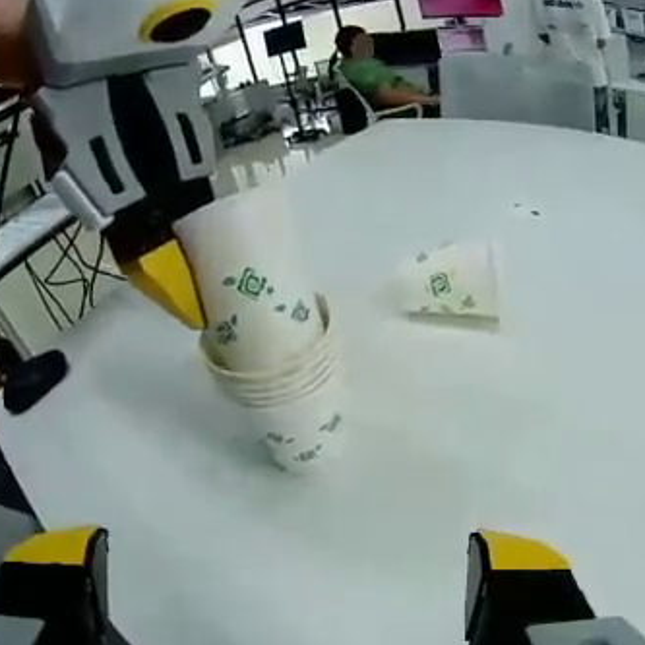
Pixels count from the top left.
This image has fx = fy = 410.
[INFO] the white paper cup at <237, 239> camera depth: 0.174 m
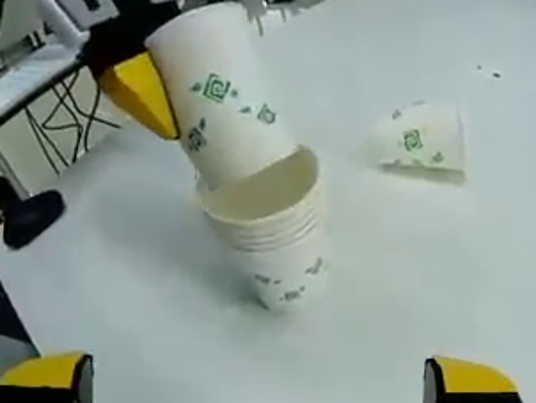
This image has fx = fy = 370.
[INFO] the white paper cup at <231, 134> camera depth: 0.178 m
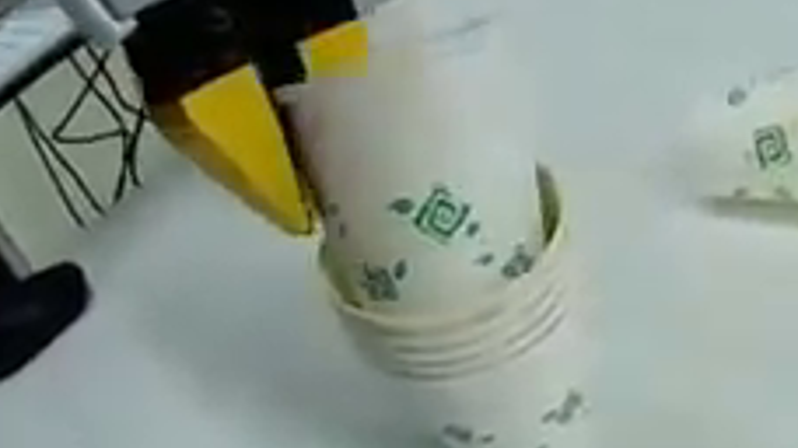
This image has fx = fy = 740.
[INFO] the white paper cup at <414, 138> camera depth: 0.174 m
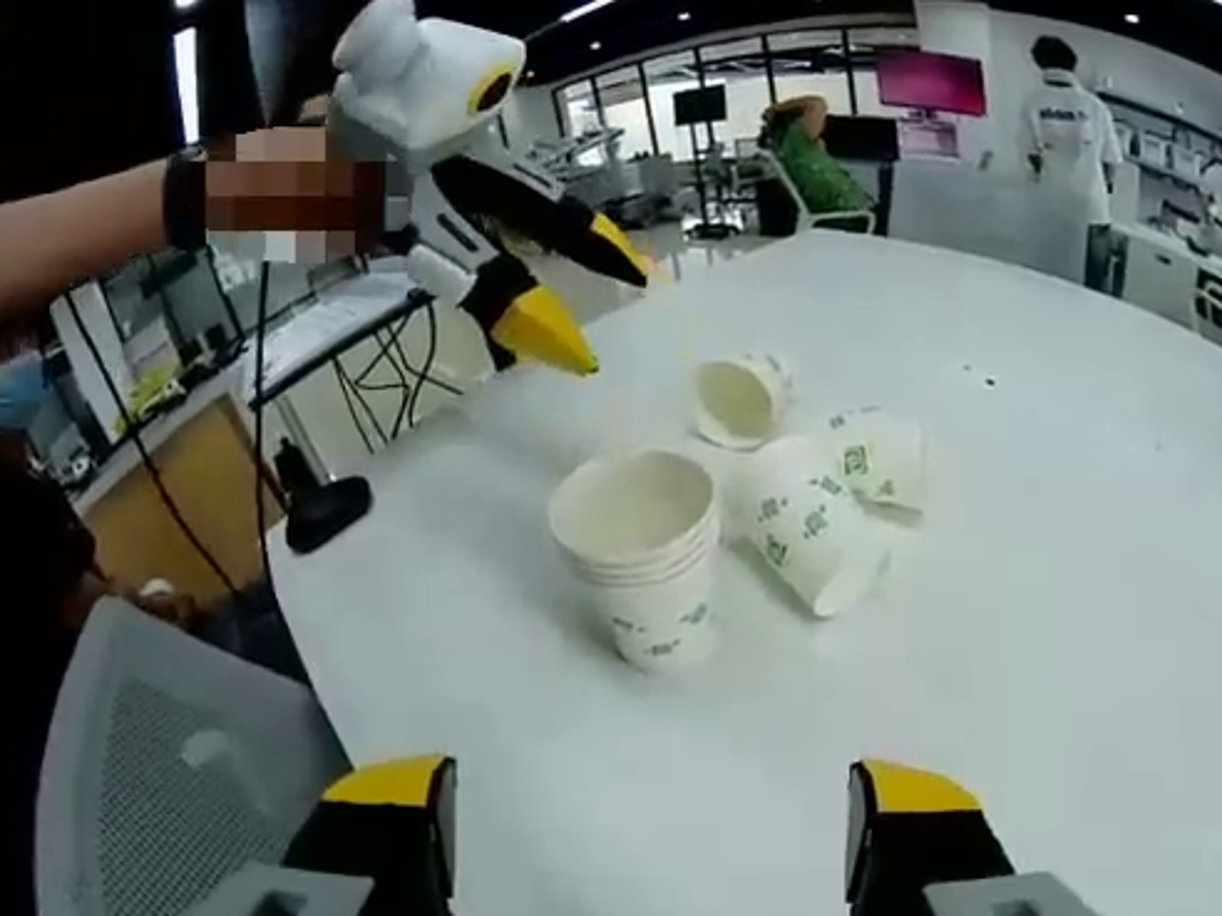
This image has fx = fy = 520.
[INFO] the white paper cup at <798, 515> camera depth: 0.266 m
